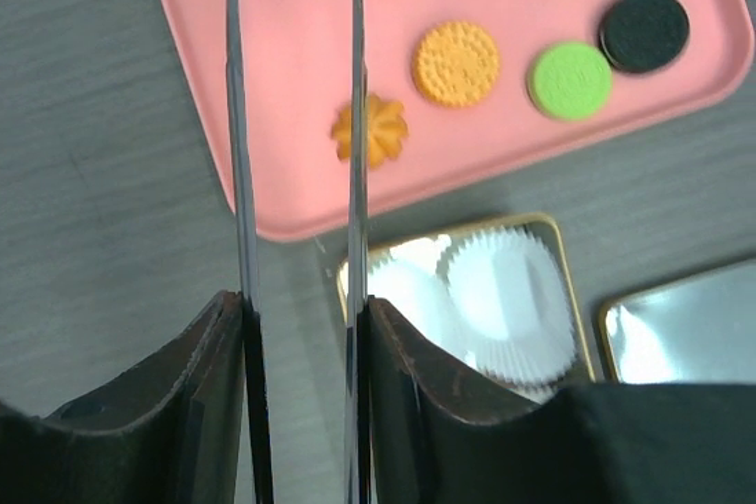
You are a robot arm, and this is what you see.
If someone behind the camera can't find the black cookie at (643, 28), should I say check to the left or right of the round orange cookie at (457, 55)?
right
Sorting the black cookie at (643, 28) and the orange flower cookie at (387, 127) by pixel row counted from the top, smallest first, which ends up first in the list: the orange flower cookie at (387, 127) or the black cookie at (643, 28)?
the black cookie
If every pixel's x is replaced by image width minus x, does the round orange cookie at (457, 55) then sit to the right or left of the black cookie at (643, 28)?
right
